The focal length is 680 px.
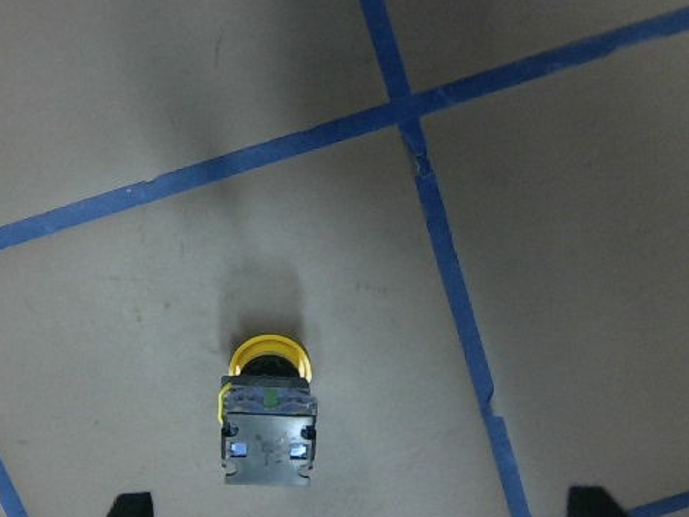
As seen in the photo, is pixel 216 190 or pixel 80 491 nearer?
pixel 216 190

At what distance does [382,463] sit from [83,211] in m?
0.19

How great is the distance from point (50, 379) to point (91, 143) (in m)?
0.12

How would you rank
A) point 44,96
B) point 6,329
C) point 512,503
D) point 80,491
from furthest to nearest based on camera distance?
point 512,503, point 80,491, point 6,329, point 44,96

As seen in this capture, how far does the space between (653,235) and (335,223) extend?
5.97 inches

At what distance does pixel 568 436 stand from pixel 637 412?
0.04 m

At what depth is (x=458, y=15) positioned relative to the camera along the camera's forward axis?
0.980ft

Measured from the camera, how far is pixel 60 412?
1.049ft

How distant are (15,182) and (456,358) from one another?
0.22 m

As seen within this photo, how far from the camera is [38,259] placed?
30.3cm

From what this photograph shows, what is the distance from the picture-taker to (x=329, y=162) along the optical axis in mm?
307

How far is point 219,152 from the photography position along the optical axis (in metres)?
0.30

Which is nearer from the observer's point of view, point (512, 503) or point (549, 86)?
point (549, 86)

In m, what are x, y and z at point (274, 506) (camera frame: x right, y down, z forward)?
(-0.036, 0.127, 0.343)

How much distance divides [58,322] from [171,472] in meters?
0.09

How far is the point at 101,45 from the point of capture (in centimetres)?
28.6

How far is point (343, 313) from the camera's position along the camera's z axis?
0.32 metres

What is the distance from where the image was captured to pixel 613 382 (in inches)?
13.62

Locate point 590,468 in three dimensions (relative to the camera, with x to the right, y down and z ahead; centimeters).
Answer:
(12.6, 10.8, 35.6)

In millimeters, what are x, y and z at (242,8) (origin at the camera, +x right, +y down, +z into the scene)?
(-44, -108, 288)

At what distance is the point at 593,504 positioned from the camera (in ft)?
0.45

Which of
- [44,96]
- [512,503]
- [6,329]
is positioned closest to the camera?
[44,96]

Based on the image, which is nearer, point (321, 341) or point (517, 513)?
point (321, 341)
